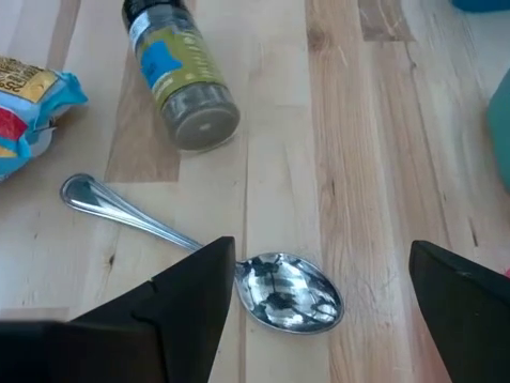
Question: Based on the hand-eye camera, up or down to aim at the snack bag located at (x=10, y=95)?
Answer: Up.

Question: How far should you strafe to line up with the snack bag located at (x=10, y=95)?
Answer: Left: 6.6 in.

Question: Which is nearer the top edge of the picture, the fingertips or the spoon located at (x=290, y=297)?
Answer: The fingertips.

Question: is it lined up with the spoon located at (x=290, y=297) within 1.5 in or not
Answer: No.

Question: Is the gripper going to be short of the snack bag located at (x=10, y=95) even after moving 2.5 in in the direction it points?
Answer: Yes.

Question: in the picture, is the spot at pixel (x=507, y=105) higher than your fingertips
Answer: Yes.

